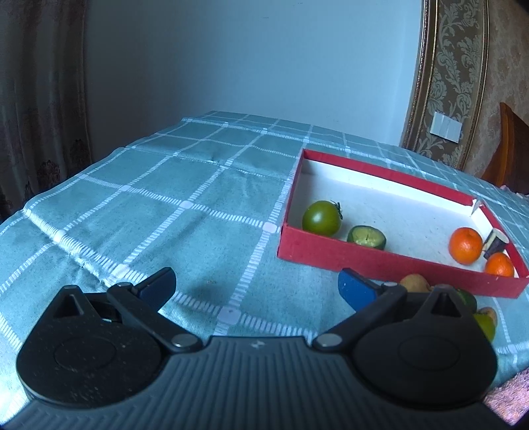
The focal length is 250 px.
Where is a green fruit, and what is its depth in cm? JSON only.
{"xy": [322, 218], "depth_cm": 19.9}
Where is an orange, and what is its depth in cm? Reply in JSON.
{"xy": [465, 244], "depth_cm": 19.4}
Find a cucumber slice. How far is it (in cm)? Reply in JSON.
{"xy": [368, 236], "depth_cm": 18.1}
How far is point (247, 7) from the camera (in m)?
0.60
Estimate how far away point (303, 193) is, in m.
0.29
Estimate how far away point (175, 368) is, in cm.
4.8
